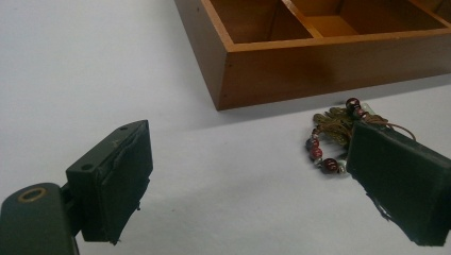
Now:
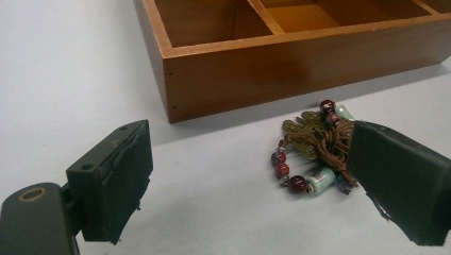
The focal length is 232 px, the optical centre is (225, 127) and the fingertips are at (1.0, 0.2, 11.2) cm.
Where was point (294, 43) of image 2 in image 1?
[330, 45]
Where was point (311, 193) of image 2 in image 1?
[341, 174]
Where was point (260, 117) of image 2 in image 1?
[293, 110]
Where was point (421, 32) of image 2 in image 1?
[438, 42]
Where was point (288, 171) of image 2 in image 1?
[322, 154]
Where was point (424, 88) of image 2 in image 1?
[439, 94]
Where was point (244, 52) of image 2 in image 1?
[290, 51]
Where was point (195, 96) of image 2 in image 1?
[243, 87]
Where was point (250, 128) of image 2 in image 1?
[286, 118]
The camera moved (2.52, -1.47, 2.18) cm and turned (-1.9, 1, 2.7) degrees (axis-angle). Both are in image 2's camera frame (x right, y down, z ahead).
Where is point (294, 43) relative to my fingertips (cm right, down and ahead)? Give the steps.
In image 1: (330, 45)
Lens distortion: small, but the point shifts too little to triangulate reliably
Depth: about 12.4 cm
Right of the camera = (x - centre x) * depth / focal length = (294 - 225) * 12.4 / 232 = 3.7 cm
Down from the camera = (y - centre y) * depth / focal length = (43 - 127) * 12.4 / 232 = -4.5 cm
From the fingertips = (right, down, depth) - fingertips = (3.7, -4.5, 12.4) - (1.0, 0.2, 11.2) = (2.7, -4.7, 1.2) cm
Is that point where the fingertips would close? no
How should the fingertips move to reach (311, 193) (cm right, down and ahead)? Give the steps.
In image 1: (341, 174)
Lens distortion: small
With the camera's turn undone = (341, 174) rotated by (1.9, -1, -2.7) degrees = (337, 160)
Disparity in y = 160 - 193 = -33 px
Pixels from centre = 160 - 127 = 33 px
Depth = (focal length * move down - pixels from centre * move ahead) / disparity = (232 * (-1.47) - 33 * 2.18) / (-33) = (-341.04 - 71.94) / (-33) = -412.98 / (-33) = 12.5 cm
Right of the camera = (x - centre x) * depth / focal length = (311 - 225) * 12.5 / 232 = 4.6 cm
Down from the camera = (y - centre y) * depth / focal length = (193 - 127) * 12.5 / 232 = 3.6 cm
From the fingertips = (right, down, depth) - fingertips = (4.6, 3.6, 12.5) - (1.0, 0.2, 11.2) = (3.6, 3.4, 1.3) cm
Is that point where the fingertips would close? no
